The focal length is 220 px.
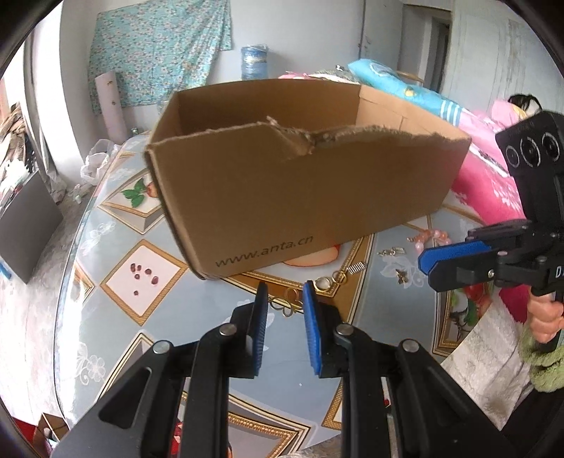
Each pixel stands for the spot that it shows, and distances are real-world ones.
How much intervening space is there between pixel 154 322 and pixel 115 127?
6.613 feet

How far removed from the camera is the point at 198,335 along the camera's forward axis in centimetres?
13.1

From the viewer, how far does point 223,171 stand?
0.10m

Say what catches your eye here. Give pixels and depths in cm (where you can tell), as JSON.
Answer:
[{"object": "open brown cardboard box", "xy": [300, 197], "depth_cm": 13.0}, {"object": "small gold looped ornament", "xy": [287, 305], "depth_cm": 15.2}, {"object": "white towel", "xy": [486, 352]}, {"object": "round table", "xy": [116, 282], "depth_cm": 15.0}]

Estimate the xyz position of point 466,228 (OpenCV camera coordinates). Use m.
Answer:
(0.256, -0.012, 0.219)

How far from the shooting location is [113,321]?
0.13 metres

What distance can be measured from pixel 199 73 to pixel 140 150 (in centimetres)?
181.2

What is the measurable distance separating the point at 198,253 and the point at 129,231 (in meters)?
0.13

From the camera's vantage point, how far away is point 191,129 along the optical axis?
0.25 m

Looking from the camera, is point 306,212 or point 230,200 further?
point 306,212

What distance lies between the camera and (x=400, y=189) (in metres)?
0.16

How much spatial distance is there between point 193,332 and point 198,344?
3.01 inches

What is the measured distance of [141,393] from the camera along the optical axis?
46mm

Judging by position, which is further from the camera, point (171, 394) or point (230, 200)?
point (230, 200)

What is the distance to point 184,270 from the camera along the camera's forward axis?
16.7 cm

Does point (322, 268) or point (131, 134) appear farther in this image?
point (131, 134)

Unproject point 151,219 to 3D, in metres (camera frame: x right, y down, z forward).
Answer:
(-0.143, -0.020, 0.206)

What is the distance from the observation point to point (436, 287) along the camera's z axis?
96 mm
